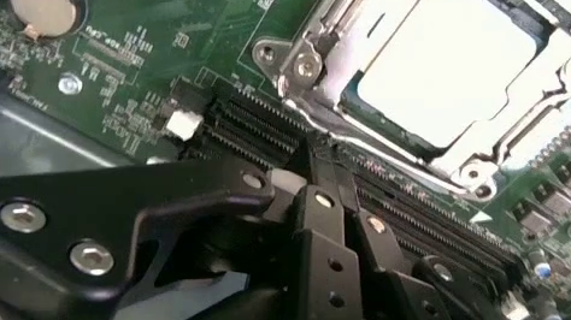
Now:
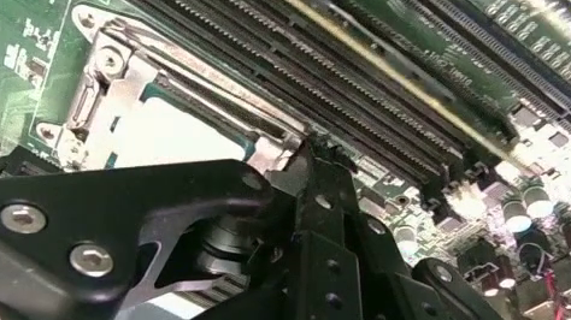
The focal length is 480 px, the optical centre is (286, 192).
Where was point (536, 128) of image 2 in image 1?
out of view
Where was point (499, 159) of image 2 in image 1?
out of view
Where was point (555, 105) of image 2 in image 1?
out of view
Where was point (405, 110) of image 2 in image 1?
out of view
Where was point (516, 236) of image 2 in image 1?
out of view
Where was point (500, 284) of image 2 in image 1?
out of view
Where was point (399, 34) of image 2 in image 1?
out of view
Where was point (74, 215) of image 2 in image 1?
on the gripper
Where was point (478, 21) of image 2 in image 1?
out of view
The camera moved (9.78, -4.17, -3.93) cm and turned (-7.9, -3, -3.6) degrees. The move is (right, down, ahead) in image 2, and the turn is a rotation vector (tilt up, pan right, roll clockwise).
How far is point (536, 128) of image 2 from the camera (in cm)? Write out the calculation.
In image 1: out of view, so can't triangulate
Depth by eye ≈ 15.1 cm
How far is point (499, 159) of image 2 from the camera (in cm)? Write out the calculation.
In image 1: out of view, so can't triangulate
Depth by eye ≈ 15.0 cm
